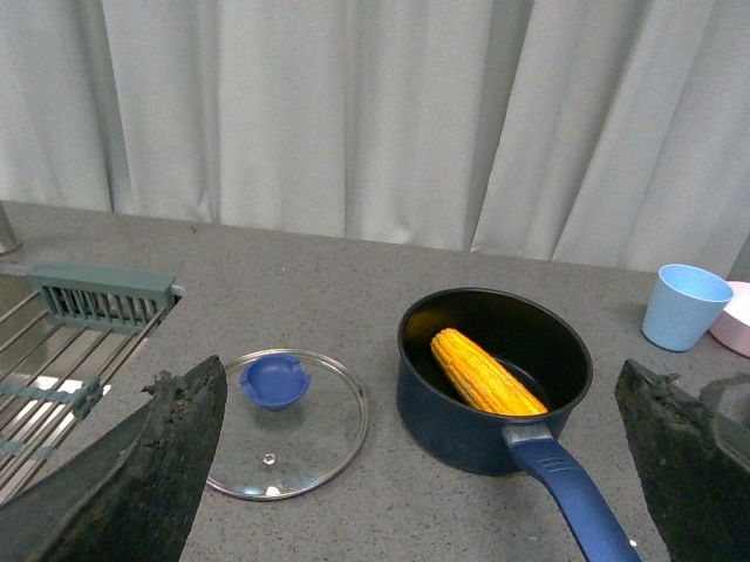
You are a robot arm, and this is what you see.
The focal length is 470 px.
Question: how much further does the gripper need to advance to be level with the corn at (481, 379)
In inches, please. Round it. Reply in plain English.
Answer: The gripper's remaining advance to be level with the corn at (481, 379) is 9 inches.

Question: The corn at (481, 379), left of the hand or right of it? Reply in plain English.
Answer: Relative to the end effector, the corn at (481, 379) falls on the right.

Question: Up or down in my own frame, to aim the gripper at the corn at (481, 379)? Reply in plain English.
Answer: For pointing at the corn at (481, 379), the required vertical shift in the end effector's frame is down.

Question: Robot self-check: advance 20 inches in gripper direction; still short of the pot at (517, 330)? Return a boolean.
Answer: False

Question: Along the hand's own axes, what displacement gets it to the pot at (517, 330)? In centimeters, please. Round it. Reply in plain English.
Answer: In the end effector's own frame, reaching the pot at (517, 330) takes a move of 14 centimeters to the right, 21 centimeters down and 31 centimeters forward.

